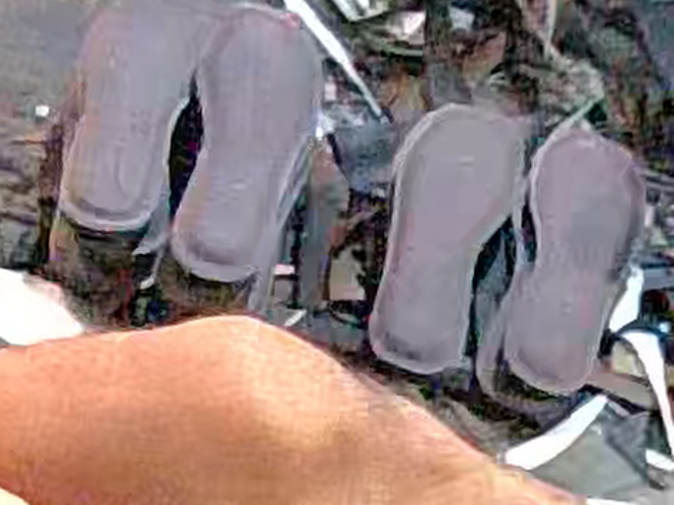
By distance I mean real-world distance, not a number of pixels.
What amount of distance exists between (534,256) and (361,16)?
0.295 metres

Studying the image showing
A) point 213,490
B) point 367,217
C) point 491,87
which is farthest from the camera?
point 491,87

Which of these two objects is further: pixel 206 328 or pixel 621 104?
pixel 621 104

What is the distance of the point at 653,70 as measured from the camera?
3.078ft

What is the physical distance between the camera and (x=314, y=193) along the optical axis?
33.57 inches

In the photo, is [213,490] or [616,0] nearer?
[213,490]

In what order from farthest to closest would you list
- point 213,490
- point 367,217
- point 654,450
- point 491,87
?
point 491,87 → point 367,217 → point 654,450 → point 213,490

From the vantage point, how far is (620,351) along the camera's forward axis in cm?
82.1

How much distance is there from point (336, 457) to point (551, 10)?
0.730 m

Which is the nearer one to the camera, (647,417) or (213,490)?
(213,490)

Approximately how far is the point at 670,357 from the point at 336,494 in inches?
21.97

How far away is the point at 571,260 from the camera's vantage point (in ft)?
2.684

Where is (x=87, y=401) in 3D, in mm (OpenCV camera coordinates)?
(-72, 43, 319)

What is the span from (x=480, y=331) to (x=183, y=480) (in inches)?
20.24

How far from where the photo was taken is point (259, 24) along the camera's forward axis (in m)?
0.877

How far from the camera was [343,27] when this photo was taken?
97.4 cm

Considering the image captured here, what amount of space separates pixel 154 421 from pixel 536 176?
597 mm

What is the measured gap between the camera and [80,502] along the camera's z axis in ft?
1.029

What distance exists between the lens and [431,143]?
864 mm

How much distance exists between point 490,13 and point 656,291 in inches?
11.89

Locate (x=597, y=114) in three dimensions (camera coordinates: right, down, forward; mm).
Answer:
(215, -114, 914)

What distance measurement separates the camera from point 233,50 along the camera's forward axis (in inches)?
34.17

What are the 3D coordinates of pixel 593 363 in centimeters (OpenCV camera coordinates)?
(18.3, 7.9, 78.5)
